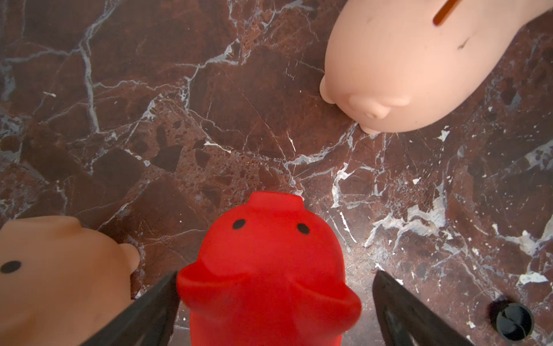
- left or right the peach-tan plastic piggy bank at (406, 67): Right.
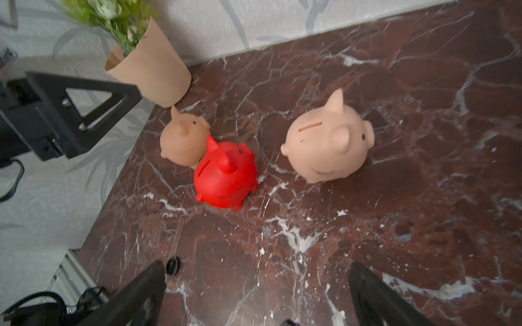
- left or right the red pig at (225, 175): Left.
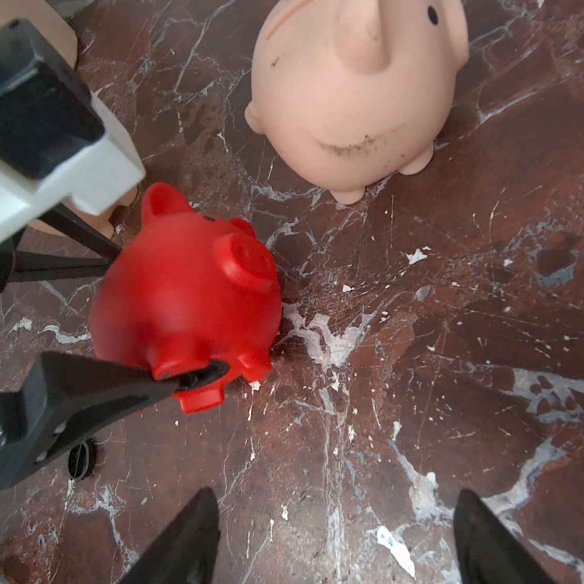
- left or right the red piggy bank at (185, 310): Left.
